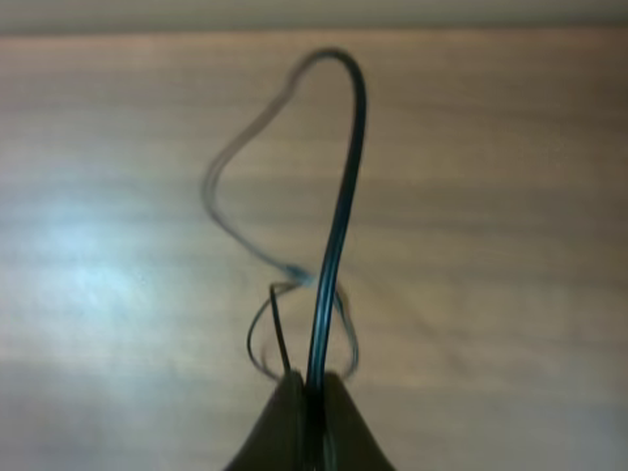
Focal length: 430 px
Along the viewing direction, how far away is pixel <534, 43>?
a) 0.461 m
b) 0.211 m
a
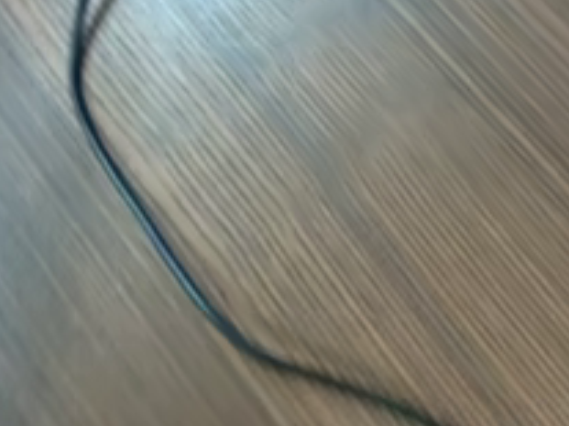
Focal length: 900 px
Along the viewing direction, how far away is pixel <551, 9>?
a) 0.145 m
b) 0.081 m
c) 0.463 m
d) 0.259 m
d
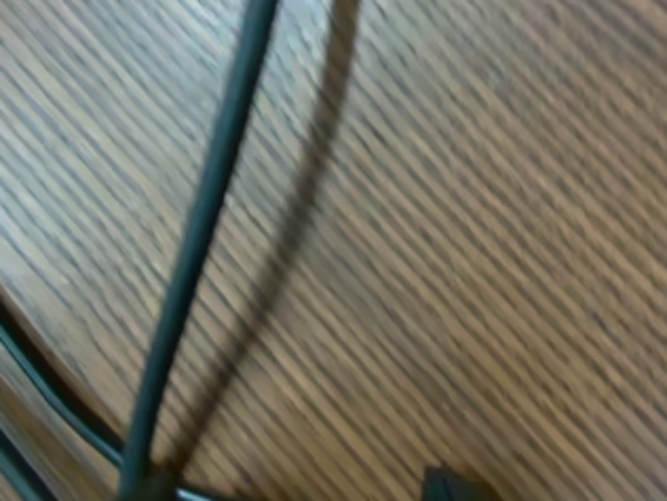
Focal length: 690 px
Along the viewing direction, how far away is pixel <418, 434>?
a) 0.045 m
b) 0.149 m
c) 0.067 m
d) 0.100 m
d
